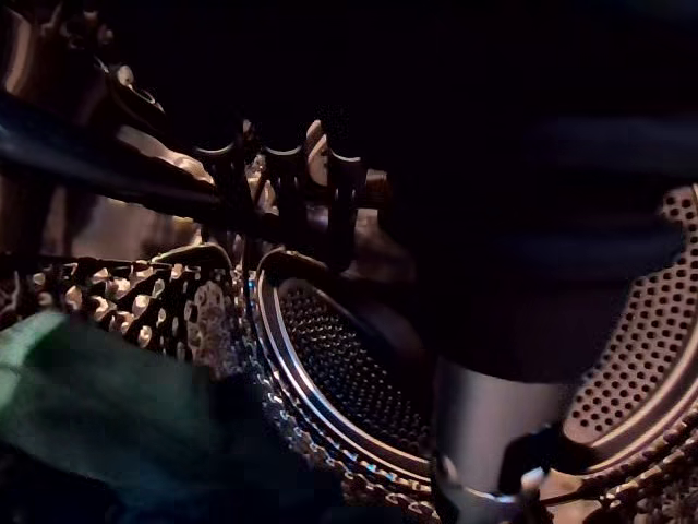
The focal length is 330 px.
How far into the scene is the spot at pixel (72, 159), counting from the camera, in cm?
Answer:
Its depth is about 14.5 centimetres.
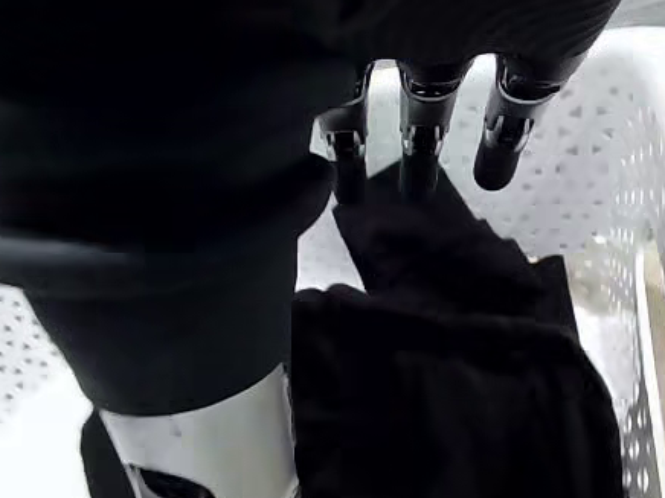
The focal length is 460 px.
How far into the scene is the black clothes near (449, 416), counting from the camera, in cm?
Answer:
Its depth is about 16.6 centimetres.
